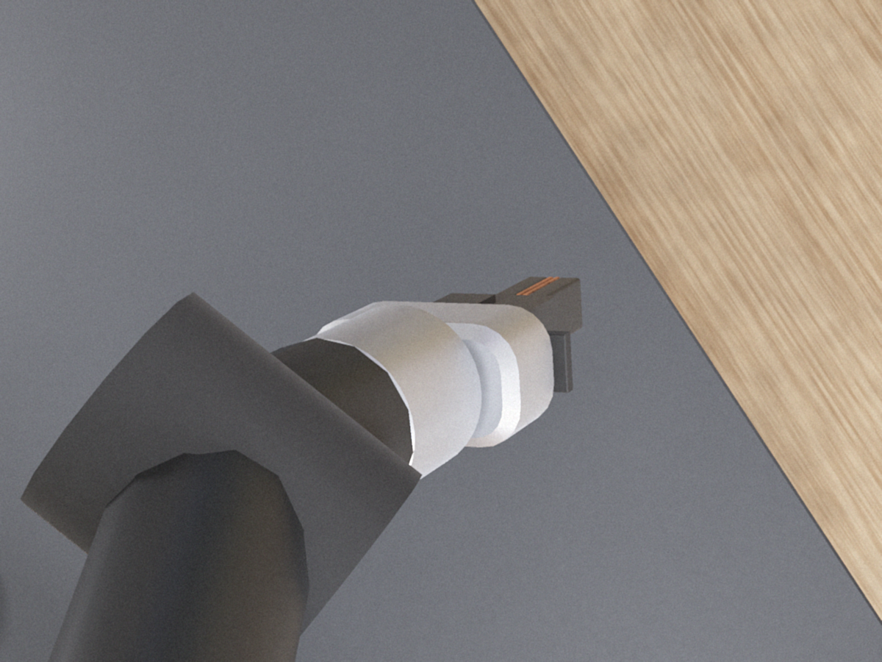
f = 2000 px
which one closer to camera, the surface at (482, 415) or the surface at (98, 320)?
the surface at (482, 415)
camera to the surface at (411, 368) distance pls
0.687 metres
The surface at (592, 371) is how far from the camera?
1.168 metres
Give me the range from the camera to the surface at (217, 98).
1.168 metres
